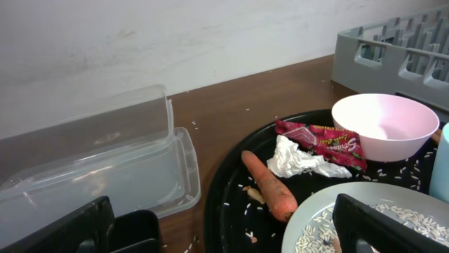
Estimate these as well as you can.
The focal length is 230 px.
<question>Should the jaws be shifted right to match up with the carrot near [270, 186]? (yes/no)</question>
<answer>Yes</answer>
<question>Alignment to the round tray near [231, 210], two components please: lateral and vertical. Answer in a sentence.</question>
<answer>Relative to where the gripper currently aims, the round tray near [231, 210] lies 0.9 cm right and 14.0 cm down.</answer>
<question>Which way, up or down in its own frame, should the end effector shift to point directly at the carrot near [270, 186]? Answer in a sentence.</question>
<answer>In the gripper frame, the vertical direction toward the carrot near [270, 186] is down.</answer>
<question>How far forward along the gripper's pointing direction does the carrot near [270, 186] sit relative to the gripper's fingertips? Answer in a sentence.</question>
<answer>In the gripper's forward direction, the gap from the tips to the carrot near [270, 186] measures 13.5 cm.</answer>
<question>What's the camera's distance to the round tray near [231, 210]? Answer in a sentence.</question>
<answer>In this image, the depth of the round tray near [231, 210] is roughly 27.5 cm.</answer>
